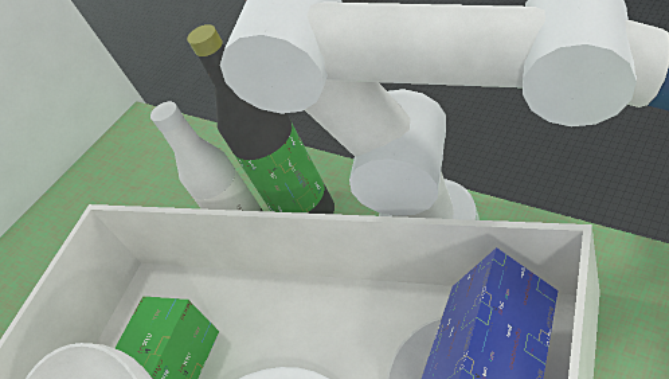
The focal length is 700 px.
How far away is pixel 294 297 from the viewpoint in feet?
2.79

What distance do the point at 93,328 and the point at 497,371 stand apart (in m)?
0.55

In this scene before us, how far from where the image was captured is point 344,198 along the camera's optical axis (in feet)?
3.06

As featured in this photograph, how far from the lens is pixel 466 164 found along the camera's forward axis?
5.859 feet

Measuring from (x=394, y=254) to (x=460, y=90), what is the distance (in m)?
1.29

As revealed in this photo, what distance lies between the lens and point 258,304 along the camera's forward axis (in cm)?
86.3

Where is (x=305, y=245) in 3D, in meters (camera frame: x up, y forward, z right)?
(-0.063, 0.809, -0.031)

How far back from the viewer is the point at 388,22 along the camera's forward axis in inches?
23.39

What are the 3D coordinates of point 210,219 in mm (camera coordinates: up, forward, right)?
(-34, 827, -140)

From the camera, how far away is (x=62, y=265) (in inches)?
33.86

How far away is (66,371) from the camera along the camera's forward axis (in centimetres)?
73.6

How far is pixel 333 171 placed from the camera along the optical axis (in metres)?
0.97

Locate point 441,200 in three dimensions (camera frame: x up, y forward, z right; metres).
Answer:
(-0.013, 0.768, 0.118)

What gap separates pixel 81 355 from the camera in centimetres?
72.6
